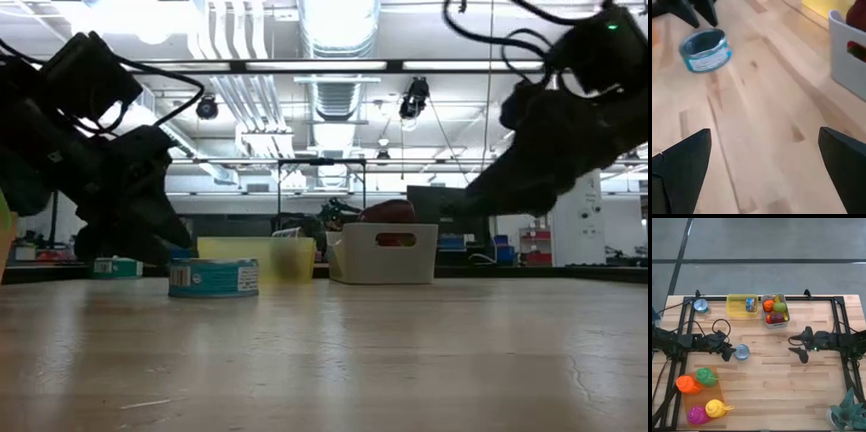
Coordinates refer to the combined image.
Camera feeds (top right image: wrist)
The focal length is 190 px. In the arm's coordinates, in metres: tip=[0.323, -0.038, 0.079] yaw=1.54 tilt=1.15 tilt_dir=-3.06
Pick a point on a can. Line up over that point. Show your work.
Can: at (704, 50)
Going straight down, the gripper lands at: (787, 195)
Error right in the picture ≈ -0.099 m
Error up in the picture ≈ 0.214 m
Picture right, in the arm's axes = (cos(yaw), sin(yaw)) = (cos(1.54), sin(1.54)) = (0.031, 1.000)
Picture up, in the arm's axes = (-sin(yaw), cos(yaw)) = (-1.000, 0.031)
Move = error right × picture right + error up × picture up = -0.099 × (0.031, 1.000) + 0.214 × (-1.000, 0.031) = (-0.217, -0.092) m
Goal = tip + move = (0.323, -0.038) + (-0.217, -0.092) = (0.106, -0.130) m
Length of the move = √((-0.217)² + (-0.092)²) = 0.236 m
Lined up to begin with (within 0.02 m)? 0.236 ≥ 0.02, so no
